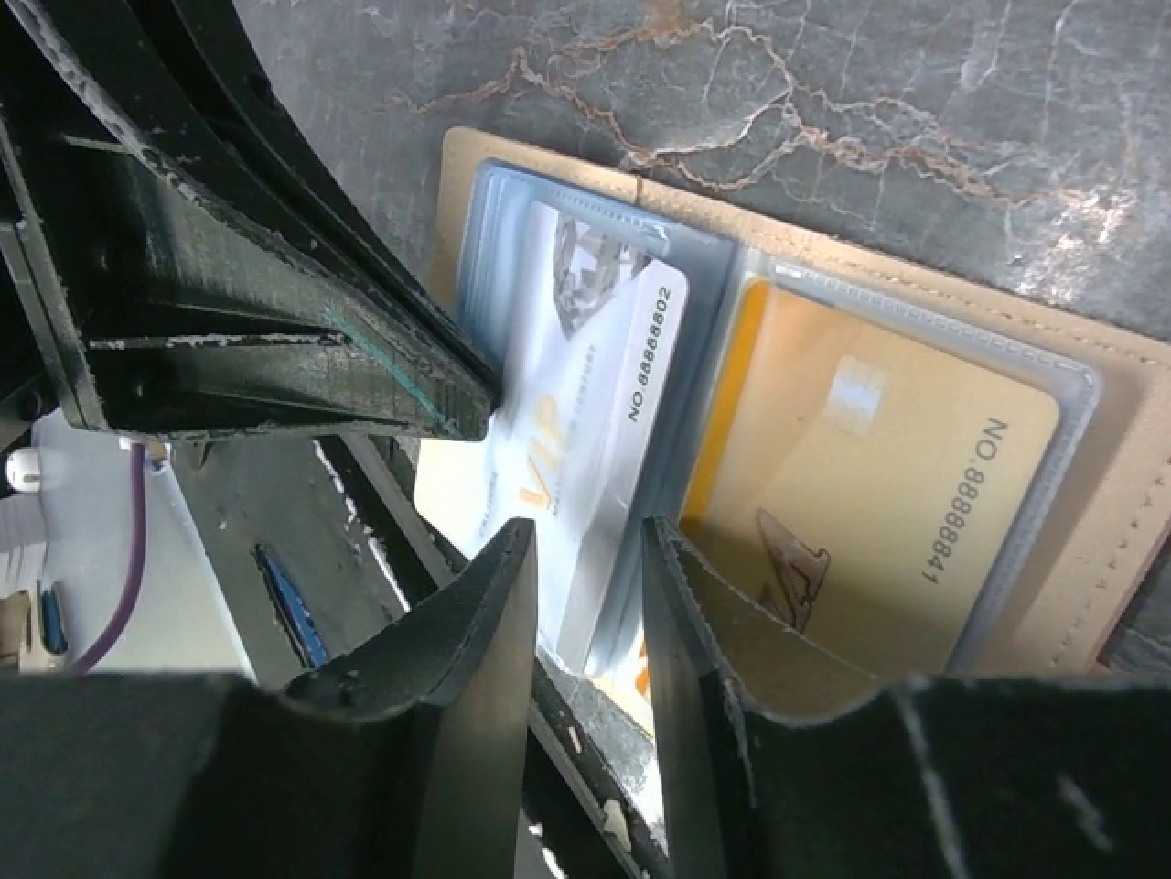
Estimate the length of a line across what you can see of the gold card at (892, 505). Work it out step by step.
Real size ≈ 5.2 cm
Edges: (706, 431), (1000, 549)
Apparent size = √((1000 - 706)² + (549 - 431)²) = 317 px
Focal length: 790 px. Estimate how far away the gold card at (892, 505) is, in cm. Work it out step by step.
Depth = focal length · real size / apparent size = 790 · 5.2 / 317 = 13.0 cm
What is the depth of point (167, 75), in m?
0.137
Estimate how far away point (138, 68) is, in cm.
13.2
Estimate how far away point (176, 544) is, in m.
0.399
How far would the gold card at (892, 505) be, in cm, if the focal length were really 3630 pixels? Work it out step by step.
Depth = focal length · real size / apparent size = 3630 · 5.2 / 317 = 59.5 cm
